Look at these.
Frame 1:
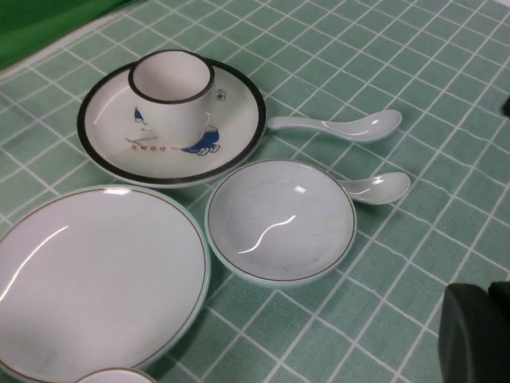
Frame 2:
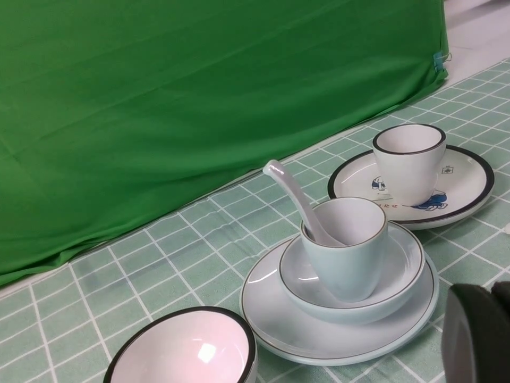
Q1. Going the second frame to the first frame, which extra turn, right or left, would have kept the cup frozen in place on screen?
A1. left

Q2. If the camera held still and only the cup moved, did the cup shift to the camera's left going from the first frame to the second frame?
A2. no

